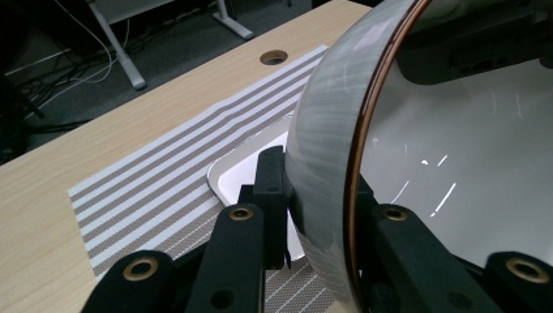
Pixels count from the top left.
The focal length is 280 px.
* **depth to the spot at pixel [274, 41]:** 53.4 centimeters.
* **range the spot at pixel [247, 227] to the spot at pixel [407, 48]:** 8.4 centimeters.
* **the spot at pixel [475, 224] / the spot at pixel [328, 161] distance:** 13.5 centimeters.
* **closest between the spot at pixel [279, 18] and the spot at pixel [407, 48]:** The spot at pixel [407, 48].
